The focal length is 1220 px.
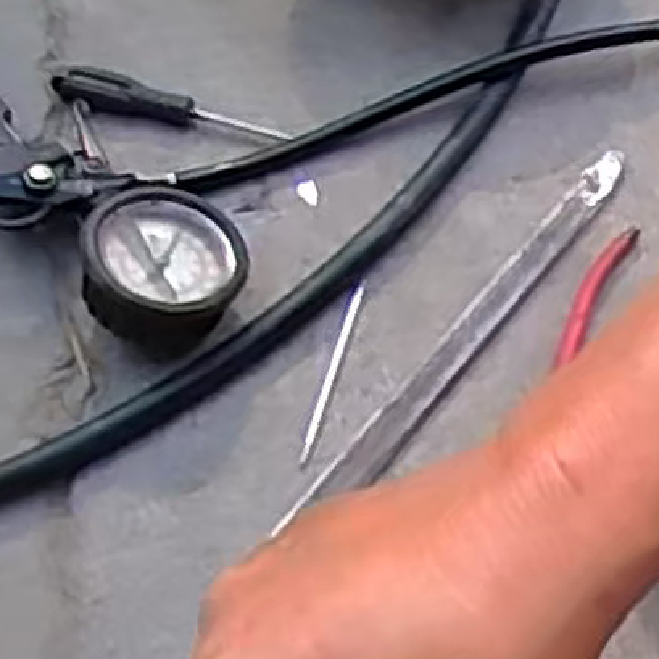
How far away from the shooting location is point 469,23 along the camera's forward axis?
66.2 cm

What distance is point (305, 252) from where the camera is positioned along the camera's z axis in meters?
0.593

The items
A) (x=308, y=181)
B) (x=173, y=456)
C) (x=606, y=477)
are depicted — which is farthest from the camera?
(x=308, y=181)

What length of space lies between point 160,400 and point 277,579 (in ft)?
0.949

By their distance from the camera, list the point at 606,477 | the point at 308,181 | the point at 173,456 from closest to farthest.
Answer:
the point at 606,477, the point at 173,456, the point at 308,181

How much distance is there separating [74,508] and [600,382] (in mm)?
330

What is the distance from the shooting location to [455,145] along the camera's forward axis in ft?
1.974

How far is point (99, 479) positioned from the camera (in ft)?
1.780

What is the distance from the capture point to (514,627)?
24.5cm

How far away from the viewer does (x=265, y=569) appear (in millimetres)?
277

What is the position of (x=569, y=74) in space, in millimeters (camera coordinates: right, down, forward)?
(125, -132, 622)

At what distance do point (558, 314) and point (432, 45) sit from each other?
6.79 inches

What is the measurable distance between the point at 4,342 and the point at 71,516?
9.3 centimetres

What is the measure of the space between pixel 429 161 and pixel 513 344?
101mm

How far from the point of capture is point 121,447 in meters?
0.548

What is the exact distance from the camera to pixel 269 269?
587 mm

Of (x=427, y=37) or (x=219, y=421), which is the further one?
(x=427, y=37)

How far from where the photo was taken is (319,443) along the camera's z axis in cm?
55.0

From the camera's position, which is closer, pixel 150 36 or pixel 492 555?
pixel 492 555

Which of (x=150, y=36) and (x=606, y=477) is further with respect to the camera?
(x=150, y=36)

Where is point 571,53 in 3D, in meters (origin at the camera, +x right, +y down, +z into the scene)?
(0.125, -0.142, 0.618)

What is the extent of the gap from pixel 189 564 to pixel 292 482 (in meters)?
0.056

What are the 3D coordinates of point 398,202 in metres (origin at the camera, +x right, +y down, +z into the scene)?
(0.034, -0.062, 0.592)
